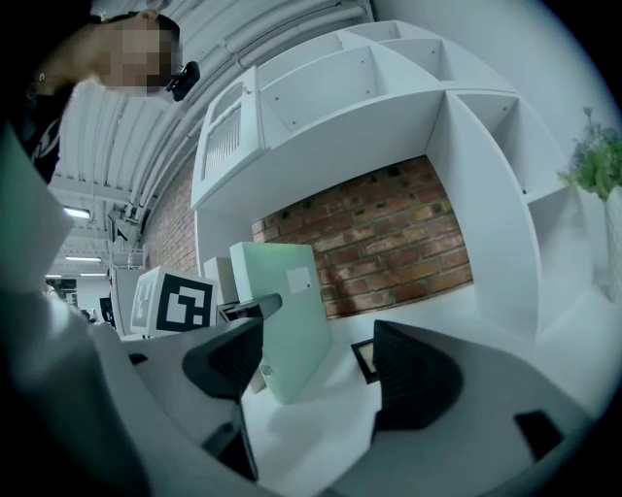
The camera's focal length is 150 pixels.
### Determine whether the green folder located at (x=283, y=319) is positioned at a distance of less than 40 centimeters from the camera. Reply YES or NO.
YES.

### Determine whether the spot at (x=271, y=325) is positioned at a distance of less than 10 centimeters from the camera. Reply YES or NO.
NO.

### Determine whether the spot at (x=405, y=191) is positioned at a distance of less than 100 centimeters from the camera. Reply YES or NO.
YES.

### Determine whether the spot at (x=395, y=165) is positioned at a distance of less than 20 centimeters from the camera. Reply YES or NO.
NO.

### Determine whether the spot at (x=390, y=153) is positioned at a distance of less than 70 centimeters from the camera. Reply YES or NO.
YES.

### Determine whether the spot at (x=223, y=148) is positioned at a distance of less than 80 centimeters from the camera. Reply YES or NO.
YES.

